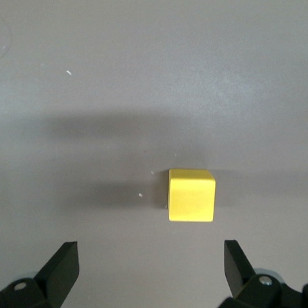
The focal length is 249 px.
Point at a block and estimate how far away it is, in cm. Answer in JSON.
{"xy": [192, 196], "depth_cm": 27.0}
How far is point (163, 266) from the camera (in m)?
0.340
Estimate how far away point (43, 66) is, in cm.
28.8
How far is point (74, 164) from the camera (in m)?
0.311
